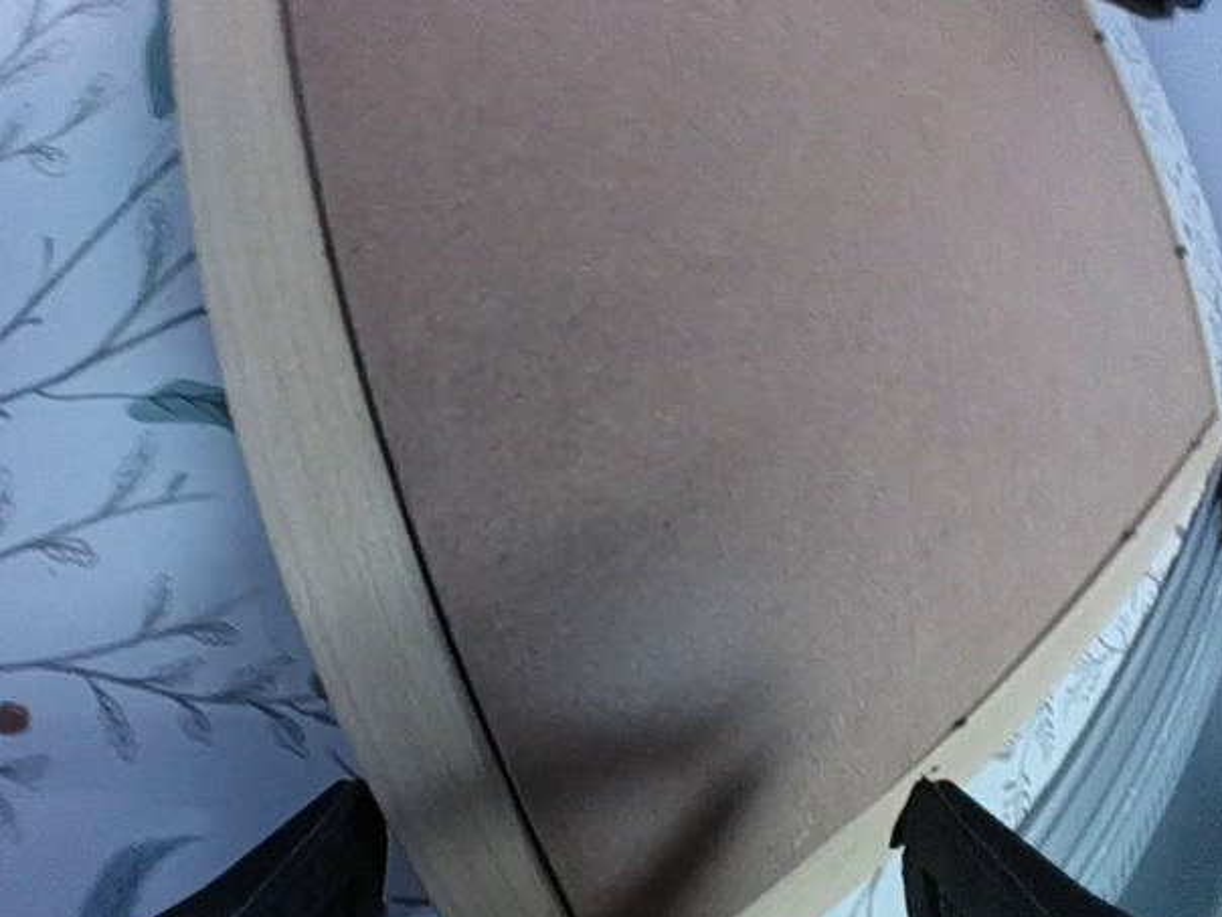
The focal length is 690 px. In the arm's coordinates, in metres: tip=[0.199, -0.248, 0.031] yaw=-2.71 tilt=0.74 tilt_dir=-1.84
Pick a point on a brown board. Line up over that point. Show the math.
Brown board: pixel (775, 318)
Going straight down, the gripper lands at: (594, 792)
Error right in the picture ≈ 0.043 m
Error up in the picture ≈ 0.088 m
Picture right, in the arm's axes = (cos(yaw), sin(yaw)) = (cos(-2.71), sin(-2.71)) = (-0.908, -0.418)
Picture up, in the arm's axes = (-sin(yaw), cos(yaw)) = (0.418, -0.908)
Move = error right · picture right + error up · picture up = 0.043 · (-0.908, -0.418) + 0.088 · (0.418, -0.908) = (-0.002, -0.098) m
New position = tip + move = (0.199, -0.248) + (-0.002, -0.098) = (0.197, -0.346) m
Length of the move = √((-0.002)² + (-0.098)²) = 0.098 m
Already lined up (within 0.02 m)? 0.098 ≥ 0.02, so no
